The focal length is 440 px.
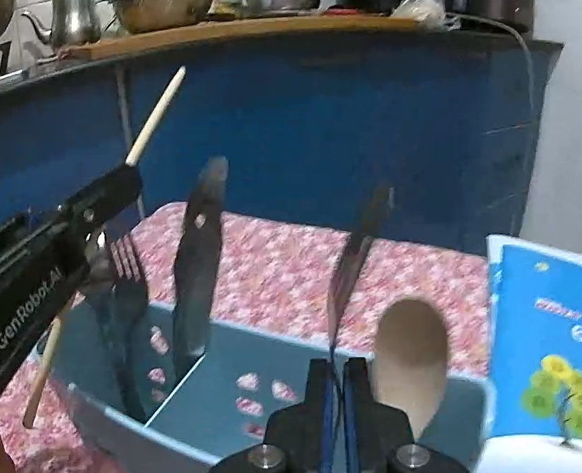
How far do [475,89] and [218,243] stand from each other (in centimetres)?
100.1

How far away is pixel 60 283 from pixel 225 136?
1.920 ft

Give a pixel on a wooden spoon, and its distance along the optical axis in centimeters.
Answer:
(412, 351), 14.6 centimeters

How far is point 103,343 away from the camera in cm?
21.5

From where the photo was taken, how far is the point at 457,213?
3.733 feet

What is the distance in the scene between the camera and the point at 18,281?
99mm

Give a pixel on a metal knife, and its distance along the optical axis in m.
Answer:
(199, 265), 0.178 m

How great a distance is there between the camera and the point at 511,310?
1.061 ft

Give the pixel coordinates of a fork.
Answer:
(359, 251)

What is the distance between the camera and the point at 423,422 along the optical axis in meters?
0.149

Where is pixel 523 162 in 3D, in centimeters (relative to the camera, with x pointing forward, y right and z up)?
(124.8, 73.9, 24.8)

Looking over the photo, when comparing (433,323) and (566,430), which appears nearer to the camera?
(433,323)

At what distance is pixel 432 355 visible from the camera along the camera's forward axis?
0.144m

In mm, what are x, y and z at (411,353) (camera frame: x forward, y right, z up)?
(146, 42, -41)

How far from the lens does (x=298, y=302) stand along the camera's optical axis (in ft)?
1.208

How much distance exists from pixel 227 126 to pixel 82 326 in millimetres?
511

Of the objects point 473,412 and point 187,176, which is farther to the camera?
point 187,176

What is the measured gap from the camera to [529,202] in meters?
1.378

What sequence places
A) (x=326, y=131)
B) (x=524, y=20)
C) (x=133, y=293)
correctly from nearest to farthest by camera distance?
(x=133, y=293) → (x=326, y=131) → (x=524, y=20)

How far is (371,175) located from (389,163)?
55 millimetres

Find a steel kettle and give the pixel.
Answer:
(71, 16)

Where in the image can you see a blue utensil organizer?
[220, 393]

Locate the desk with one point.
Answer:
[277, 265]
